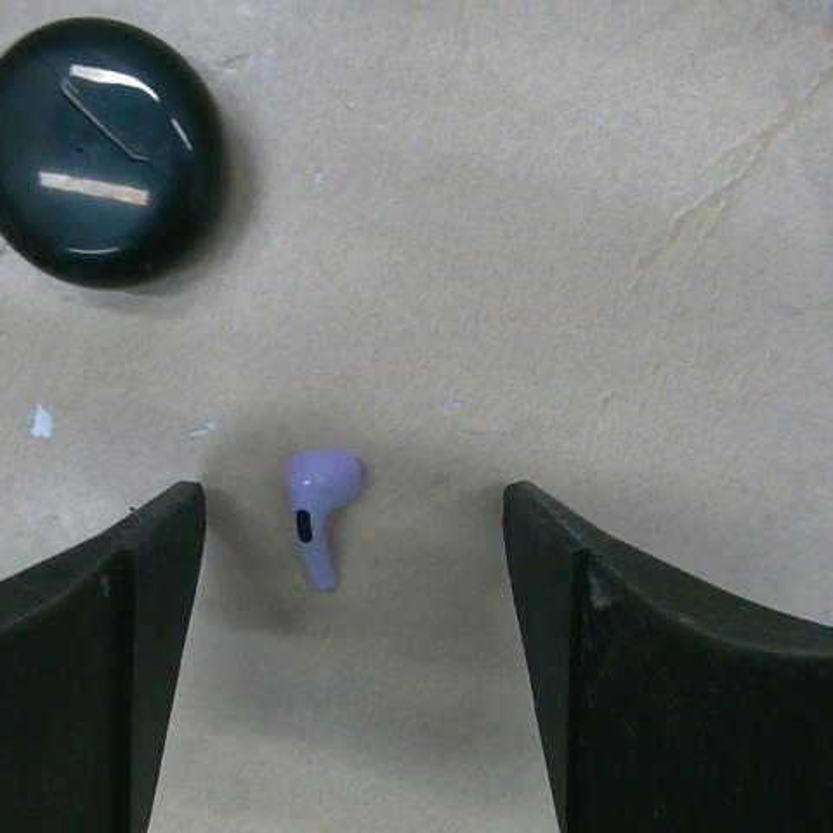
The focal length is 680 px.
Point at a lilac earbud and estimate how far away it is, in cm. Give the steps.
Pixel: (318, 512)
Endpoints: (324, 448), (324, 590)
Span in the image = 590 - 448 = 142 px
True span ≈ 3.3 cm
Distance from the camera = focal length * true span / span in the image = 680 * 3.3 / 142 = 15.8 cm
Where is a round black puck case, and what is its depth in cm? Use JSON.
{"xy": [96, 150], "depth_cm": 12.2}
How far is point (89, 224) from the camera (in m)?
0.125
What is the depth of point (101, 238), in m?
0.126
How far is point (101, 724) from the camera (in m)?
0.091
